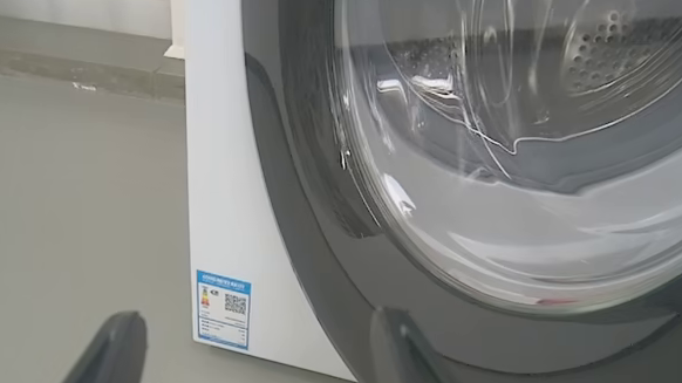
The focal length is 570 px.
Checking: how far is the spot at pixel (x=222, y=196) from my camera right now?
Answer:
That's 56.5 centimeters.
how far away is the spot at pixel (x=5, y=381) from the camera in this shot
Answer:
Maybe 55.2 centimeters.
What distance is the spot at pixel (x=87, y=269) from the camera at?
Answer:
It's 72.2 centimeters away.
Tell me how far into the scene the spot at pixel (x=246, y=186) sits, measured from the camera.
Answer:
55.6 centimeters, roughly.
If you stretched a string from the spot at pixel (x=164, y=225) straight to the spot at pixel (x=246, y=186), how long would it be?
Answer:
Somewhere around 33.4 centimeters.
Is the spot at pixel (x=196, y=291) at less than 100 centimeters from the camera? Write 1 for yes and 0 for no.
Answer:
1
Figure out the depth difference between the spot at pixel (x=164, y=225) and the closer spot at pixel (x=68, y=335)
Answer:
Something like 21.1 centimeters.
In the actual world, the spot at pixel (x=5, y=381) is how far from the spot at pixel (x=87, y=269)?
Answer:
Close to 19.8 centimeters.
